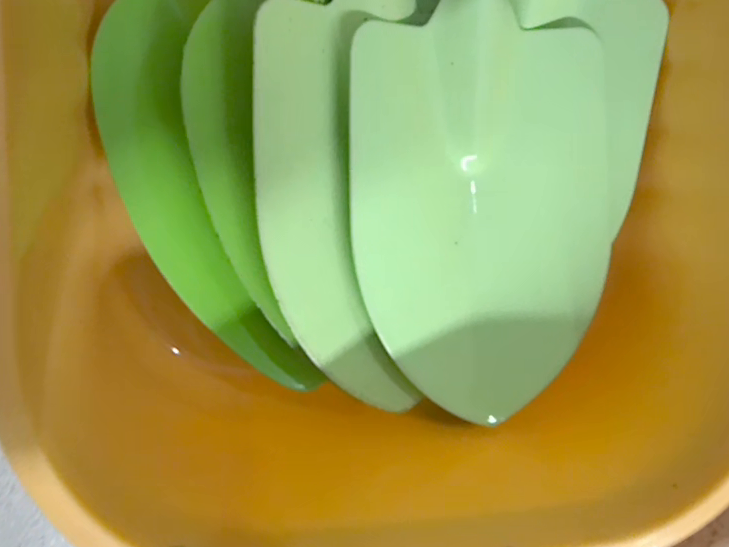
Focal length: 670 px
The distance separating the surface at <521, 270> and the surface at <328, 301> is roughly 4.9 cm.
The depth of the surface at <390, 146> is 15.6 cm.
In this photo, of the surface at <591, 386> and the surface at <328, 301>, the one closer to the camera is the surface at <328, 301>.
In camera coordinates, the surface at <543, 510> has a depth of 15.3 cm.
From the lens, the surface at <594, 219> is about 16.9 cm away.
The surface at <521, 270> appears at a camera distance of 16.7 cm.
